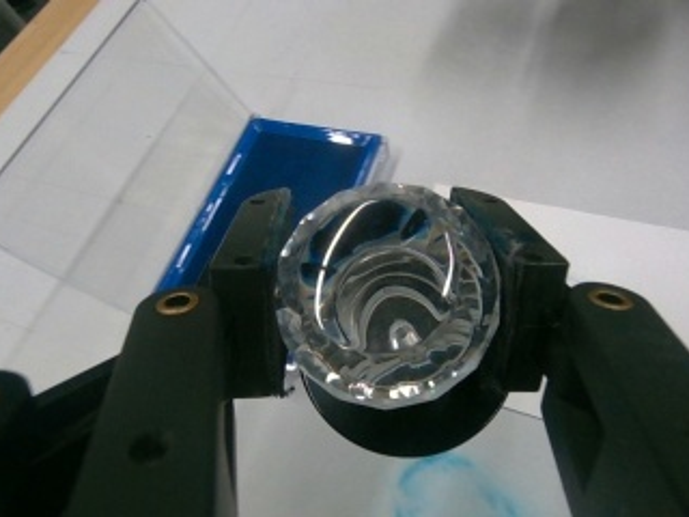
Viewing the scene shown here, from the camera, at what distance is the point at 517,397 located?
0.196 meters

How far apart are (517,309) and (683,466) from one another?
1.44 inches

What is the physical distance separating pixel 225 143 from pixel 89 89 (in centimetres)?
8.0

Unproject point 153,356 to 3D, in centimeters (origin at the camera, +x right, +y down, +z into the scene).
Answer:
(-2.7, 1.4, 6.6)

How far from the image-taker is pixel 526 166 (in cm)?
25.0

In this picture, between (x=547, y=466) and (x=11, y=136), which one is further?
(x=11, y=136)

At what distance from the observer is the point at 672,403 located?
2.21 inches

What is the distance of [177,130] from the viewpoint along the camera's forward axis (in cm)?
31.4

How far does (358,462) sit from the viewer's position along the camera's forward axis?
0.196 meters

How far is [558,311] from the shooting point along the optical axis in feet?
0.268

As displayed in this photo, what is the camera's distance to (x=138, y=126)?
0.948 feet

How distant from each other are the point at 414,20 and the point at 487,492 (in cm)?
29.3

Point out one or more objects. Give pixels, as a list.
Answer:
- round stamp (388, 291)

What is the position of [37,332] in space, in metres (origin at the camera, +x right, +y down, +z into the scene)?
(-0.170, 0.041, 0.258)

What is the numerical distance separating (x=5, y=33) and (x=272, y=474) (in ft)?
6.417

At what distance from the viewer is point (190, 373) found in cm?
6.3

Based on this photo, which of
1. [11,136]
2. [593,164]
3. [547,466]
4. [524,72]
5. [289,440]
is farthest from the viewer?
[11,136]

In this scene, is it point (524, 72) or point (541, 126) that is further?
point (524, 72)
